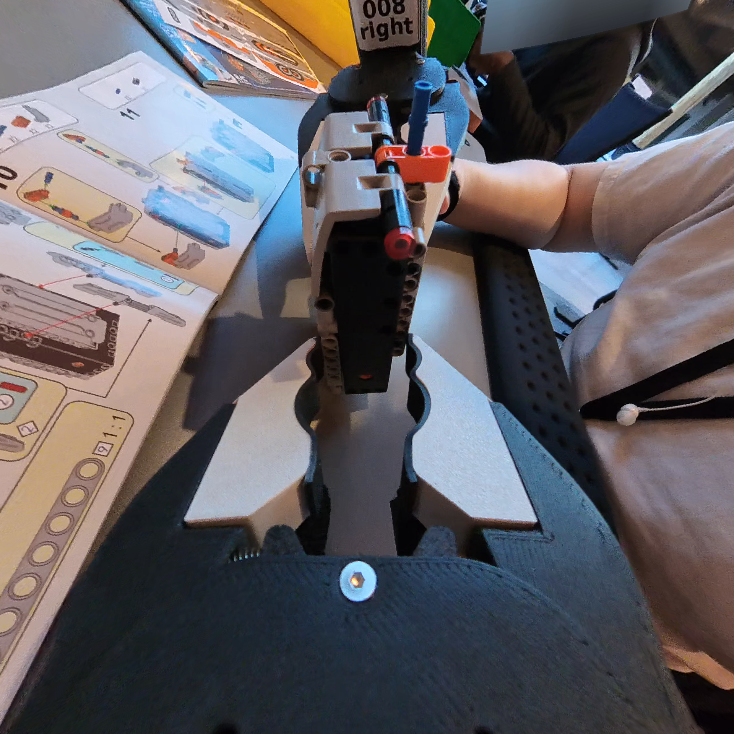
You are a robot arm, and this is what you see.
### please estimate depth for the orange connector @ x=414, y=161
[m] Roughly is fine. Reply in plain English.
The orange connector @ x=414, y=161 has a depth from the camera of 0.09 metres.

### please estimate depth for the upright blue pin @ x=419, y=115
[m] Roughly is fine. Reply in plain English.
The upright blue pin @ x=419, y=115 has a depth from the camera of 0.09 metres.

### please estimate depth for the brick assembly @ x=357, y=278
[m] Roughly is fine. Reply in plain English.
The brick assembly @ x=357, y=278 has a depth from the camera of 0.10 metres.

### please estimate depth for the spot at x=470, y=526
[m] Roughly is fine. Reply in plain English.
The spot at x=470, y=526 has a depth from the camera of 0.06 metres.

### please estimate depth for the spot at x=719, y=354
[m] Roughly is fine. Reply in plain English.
The spot at x=719, y=354 has a depth from the camera of 0.22 metres.

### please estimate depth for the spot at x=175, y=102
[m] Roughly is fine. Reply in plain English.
The spot at x=175, y=102 has a depth from the camera of 0.22 metres.

